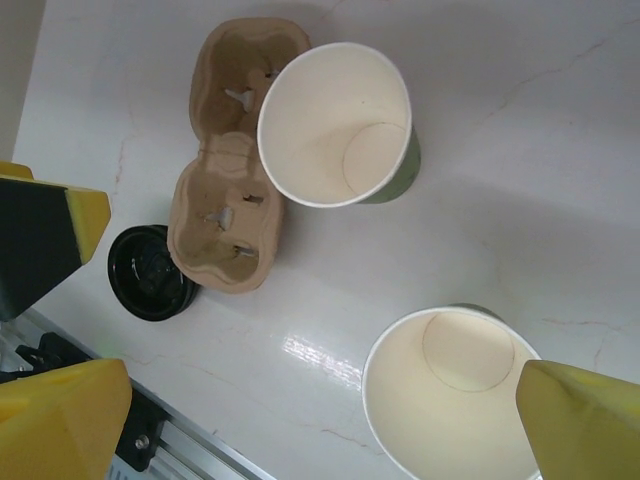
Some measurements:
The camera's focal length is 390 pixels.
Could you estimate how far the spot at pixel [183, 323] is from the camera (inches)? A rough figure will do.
The spot at pixel [183, 323] sits about 15 in away.
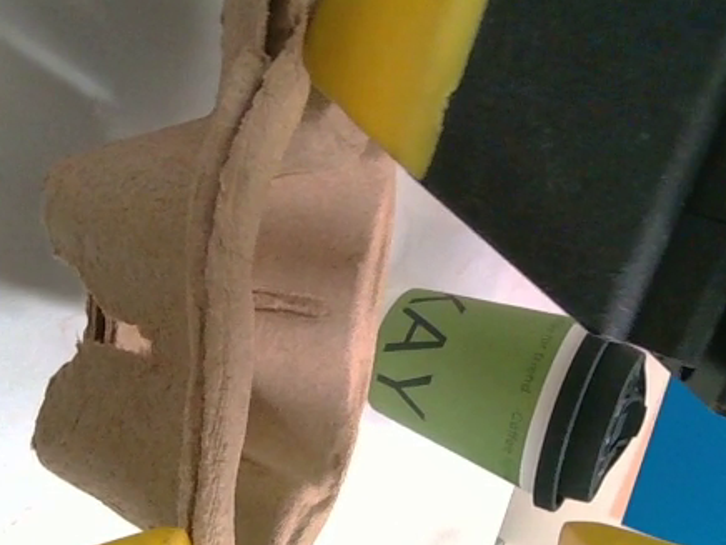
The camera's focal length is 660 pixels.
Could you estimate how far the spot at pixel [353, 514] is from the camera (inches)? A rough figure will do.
The spot at pixel [353, 514] sits about 15 in away.
